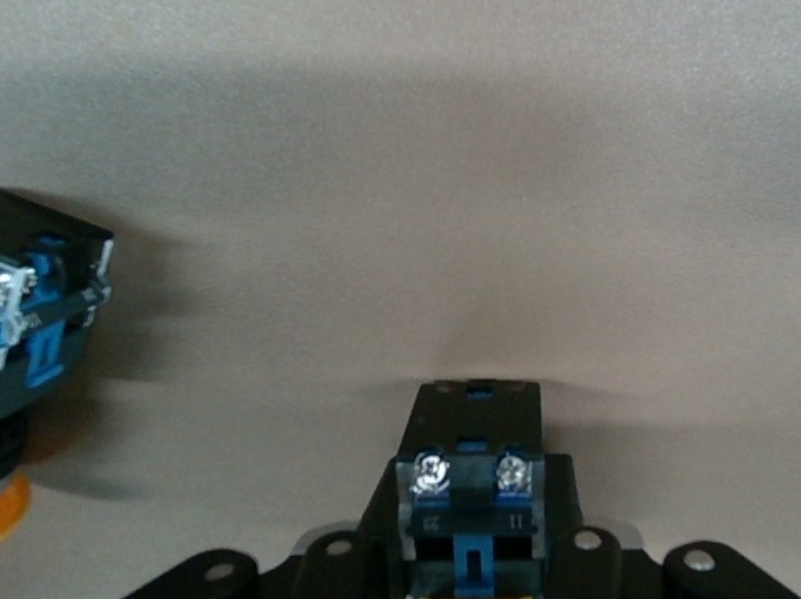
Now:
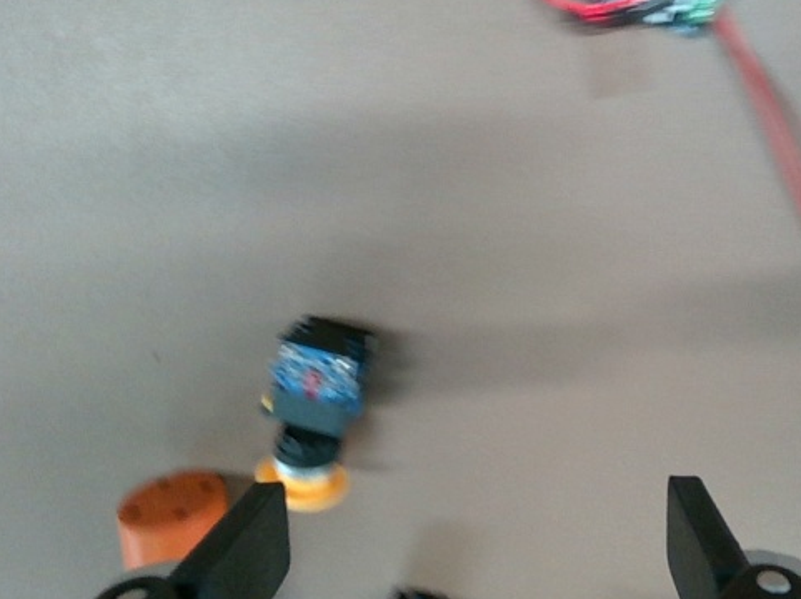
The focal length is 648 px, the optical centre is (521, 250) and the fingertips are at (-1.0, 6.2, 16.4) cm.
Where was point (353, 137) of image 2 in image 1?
out of view
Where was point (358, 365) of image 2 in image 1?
[40, 283]
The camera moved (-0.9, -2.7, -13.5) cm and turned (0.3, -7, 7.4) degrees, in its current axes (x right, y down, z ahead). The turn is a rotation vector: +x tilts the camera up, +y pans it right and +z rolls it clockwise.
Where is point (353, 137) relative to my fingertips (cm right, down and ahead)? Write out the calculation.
In image 1: out of view, so can't triangulate
Estimated depth ≈ 26.7 cm
Right of the camera = (x - centre x) * depth / focal length = (353 - 521) * 26.7 / 648 = -6.9 cm
Down from the camera = (y - centre y) * depth / focal length = (137 - 250) * 26.7 / 648 = -4.7 cm
From the fingertips = (right, down, depth) - fingertips = (-6.9, -4.7, 26.7) - (-1.0, 6.2, 16.4) = (-5.9, -10.9, 10.3) cm
Between the fingers? no
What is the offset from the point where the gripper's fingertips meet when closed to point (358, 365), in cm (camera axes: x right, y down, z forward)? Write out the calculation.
In image 1: (40, 283)
Lens distortion: small
Corrected for the turn = (40, 283) rotated by (-0.3, 7, -7.4) degrees = (160, 336)
Shift in x = 160 - 358 = -198 px
Pixels from centre = 160 - 521 = -361 px
Depth = (focal length * move right - pixels from centre * move ahead) / shift = (648 * (-0.9) - (-361) * (-13.5)) / (-198) = (-583.2 - 4873.5) / (-198) = -5456.7 / (-198) = 27.6 cm
Right of the camera = (x - centre x) * depth / focal length = (358 - 521) * 27.6 / 648 = -6.9 cm
Down from the camera = (y - centre y) * depth / focal length = (365 - 250) * 27.6 / 648 = 4.9 cm
From the fingertips = (right, down, depth) - fingertips = (-6.9, 4.9, 27.6) - (-1.0, 6.2, 16.4) = (-5.9, -1.3, 11.2) cm
Between the fingers? no
